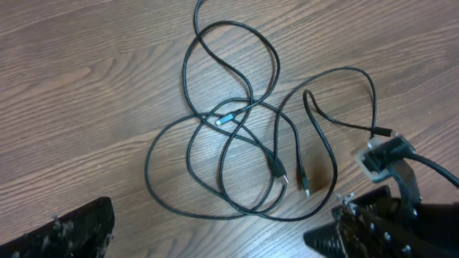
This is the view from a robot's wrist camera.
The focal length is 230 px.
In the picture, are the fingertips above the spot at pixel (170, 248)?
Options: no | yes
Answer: yes
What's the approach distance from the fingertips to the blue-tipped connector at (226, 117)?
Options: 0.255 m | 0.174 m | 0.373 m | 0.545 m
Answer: 0.255 m
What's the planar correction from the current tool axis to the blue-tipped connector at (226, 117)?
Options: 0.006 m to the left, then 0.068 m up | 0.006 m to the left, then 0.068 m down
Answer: 0.006 m to the left, then 0.068 m down
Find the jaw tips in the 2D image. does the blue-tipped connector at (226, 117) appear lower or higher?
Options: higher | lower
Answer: higher
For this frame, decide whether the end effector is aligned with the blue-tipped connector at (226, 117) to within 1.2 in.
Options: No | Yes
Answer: No
